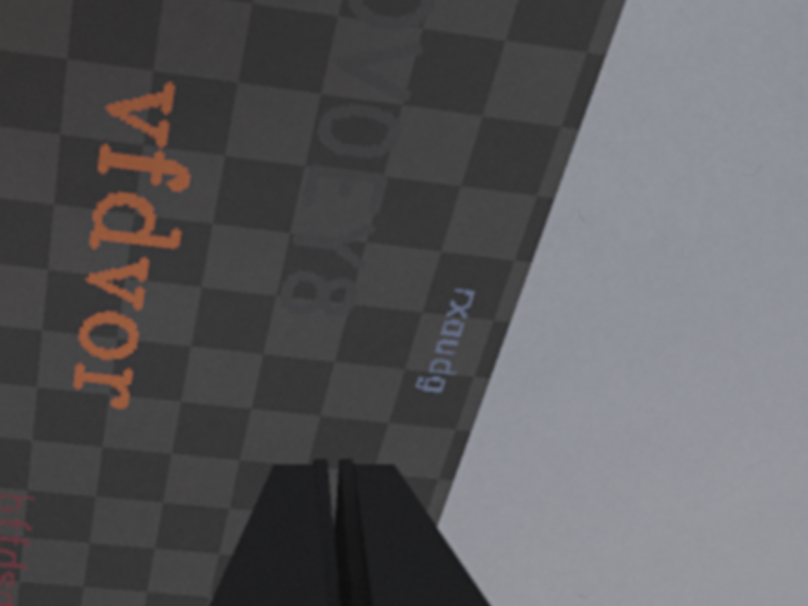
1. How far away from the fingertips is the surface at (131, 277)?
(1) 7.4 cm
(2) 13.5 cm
(2)
